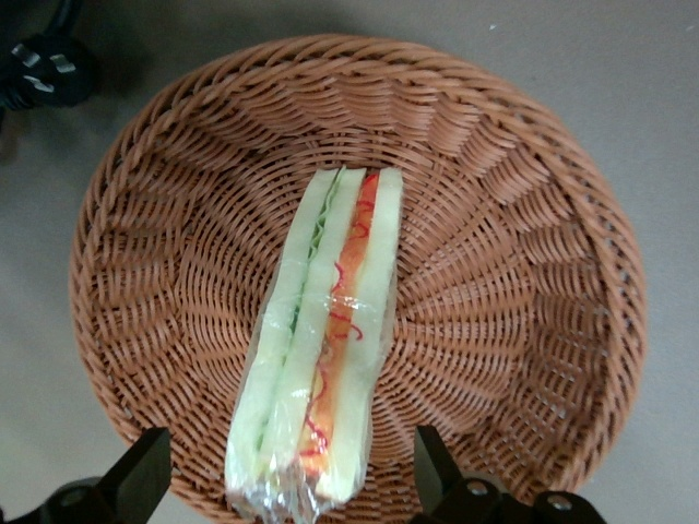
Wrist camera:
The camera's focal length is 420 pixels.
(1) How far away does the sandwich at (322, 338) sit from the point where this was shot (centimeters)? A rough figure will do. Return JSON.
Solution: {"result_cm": 18}
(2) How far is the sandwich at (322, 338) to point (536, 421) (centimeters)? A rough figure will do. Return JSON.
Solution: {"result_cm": 14}
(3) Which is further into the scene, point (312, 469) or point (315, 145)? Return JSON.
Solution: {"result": "point (315, 145)"}
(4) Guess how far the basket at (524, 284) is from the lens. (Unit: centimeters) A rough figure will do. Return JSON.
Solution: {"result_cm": 23}
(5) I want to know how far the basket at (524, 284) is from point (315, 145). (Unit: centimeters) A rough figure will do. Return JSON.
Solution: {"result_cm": 14}
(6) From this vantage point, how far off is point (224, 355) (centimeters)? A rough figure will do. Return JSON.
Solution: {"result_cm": 26}
